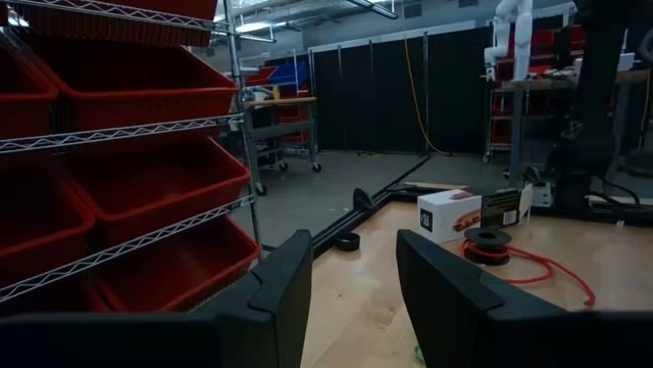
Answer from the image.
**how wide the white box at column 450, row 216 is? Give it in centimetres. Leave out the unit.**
10.7

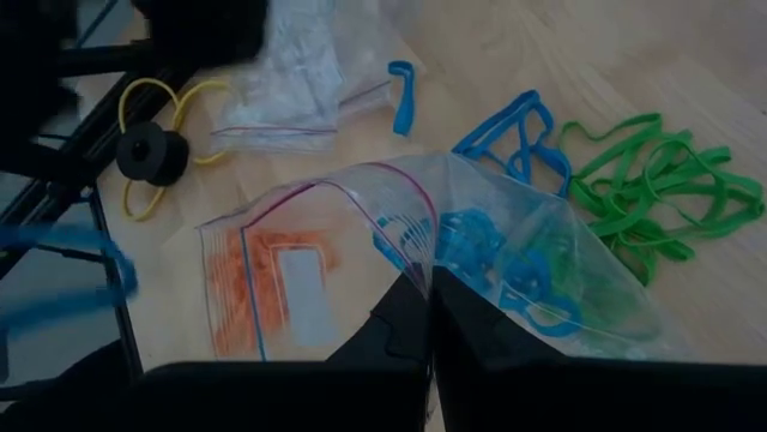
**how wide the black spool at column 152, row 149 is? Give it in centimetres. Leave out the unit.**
7.6

